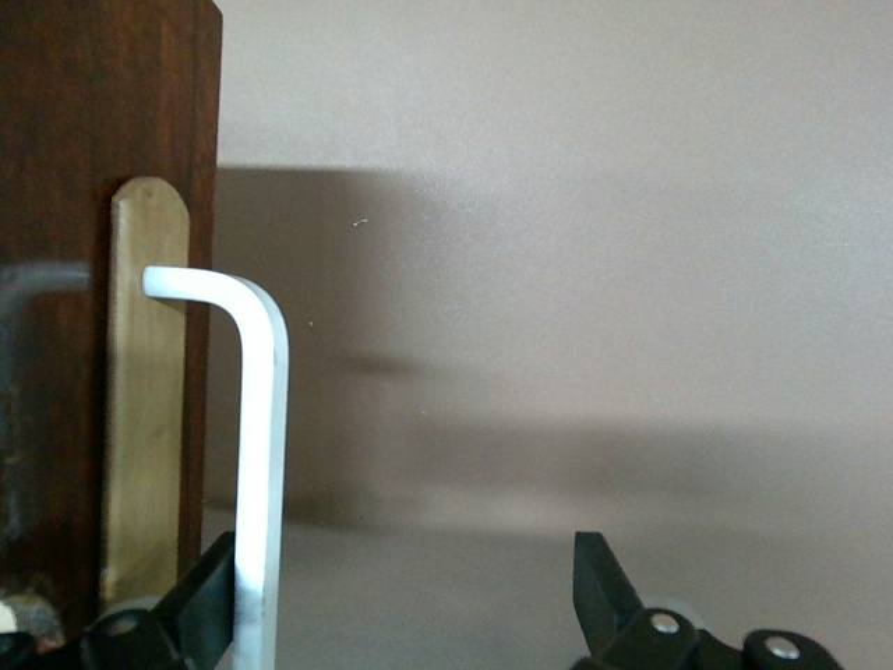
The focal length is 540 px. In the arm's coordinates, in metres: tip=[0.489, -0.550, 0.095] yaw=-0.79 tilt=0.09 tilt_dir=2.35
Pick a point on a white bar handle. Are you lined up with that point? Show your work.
White bar handle: pixel (258, 320)
Spot straight below the gripper: (449, 449)
Error right in the image ≈ -0.030 m
Error up in the image ≈ 0.071 m
Image right, in the arm's axes = (cos(yaw), sin(yaw)) = (cos(-0.79), sin(-0.79)) = (0.704, -0.710)
Image up, in the arm's axes = (-sin(yaw), cos(yaw)) = (0.710, 0.704)
Move = error right × image right + error up × image up = -0.030 × (0.704, -0.710) + 0.071 × (0.710, 0.704) = (0.029, 0.071) m
Goal = tip + move = (0.489, -0.550) + (0.029, 0.071) = (0.518, -0.479) m
Length of the move = √(0.029² + 0.071²) = 0.077 m
Lined up (within 0.02 m)? 0.077 ≥ 0.02, so no
